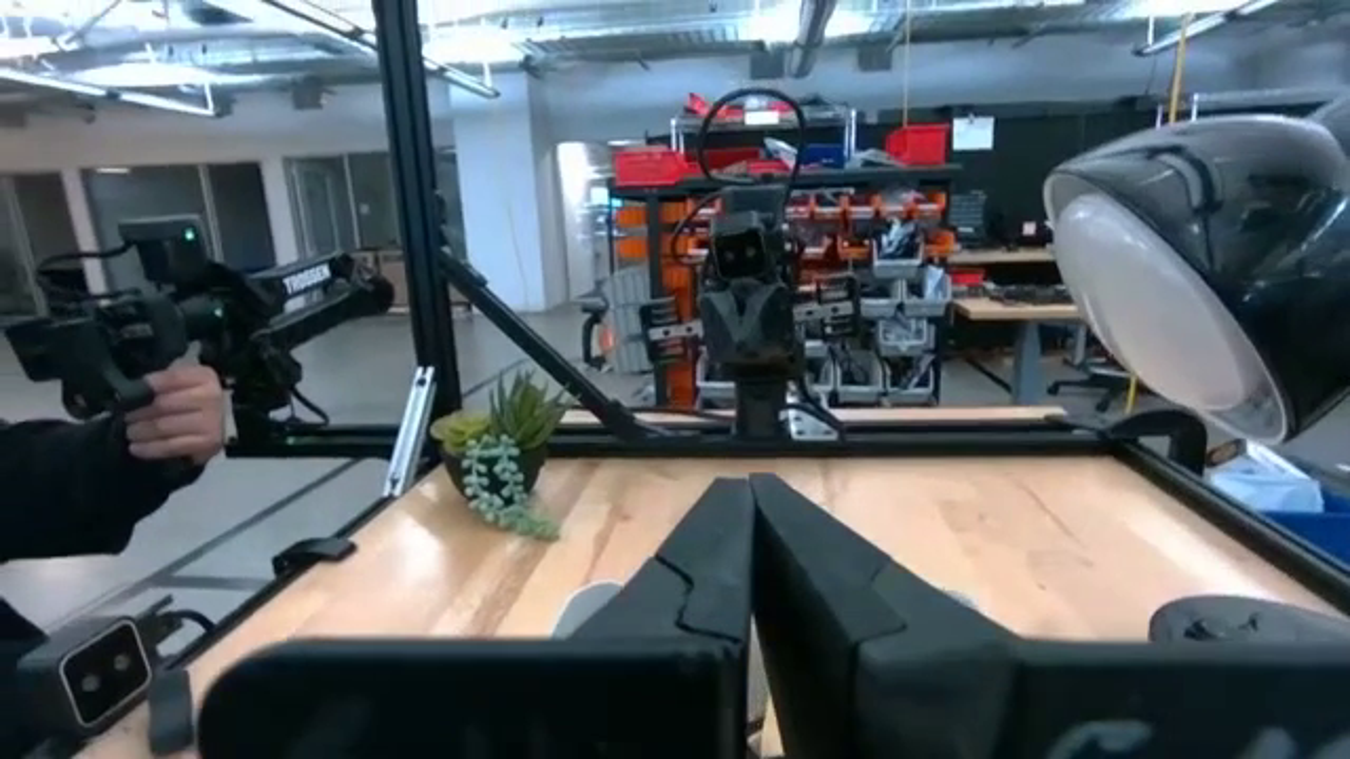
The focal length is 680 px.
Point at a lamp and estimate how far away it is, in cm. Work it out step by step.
Pixel: (1197, 209)
Opposite edges: (1197, 123), (1197, 410)
Apparent span = 410 − 123 = 287 px
Physical span ≈ 10.4 cm
Distance from the camera = focal length × physical span / apparent span = 680 × 10.4 / 287 = 24.6 cm
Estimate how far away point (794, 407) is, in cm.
73.9
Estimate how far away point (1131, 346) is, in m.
0.266
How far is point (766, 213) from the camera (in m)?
0.616
